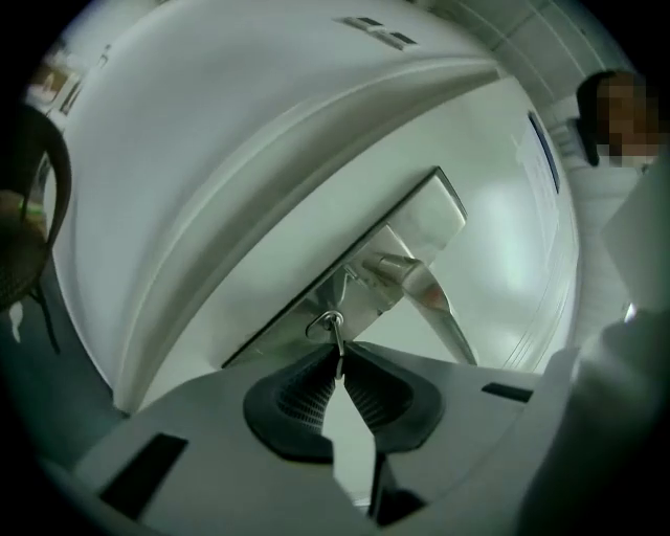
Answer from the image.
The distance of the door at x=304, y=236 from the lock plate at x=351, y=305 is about 7.2 cm.
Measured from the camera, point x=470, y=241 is 16.3 cm away.
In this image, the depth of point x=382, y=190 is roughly 13.4 cm.
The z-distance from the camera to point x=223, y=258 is 16.2 cm.
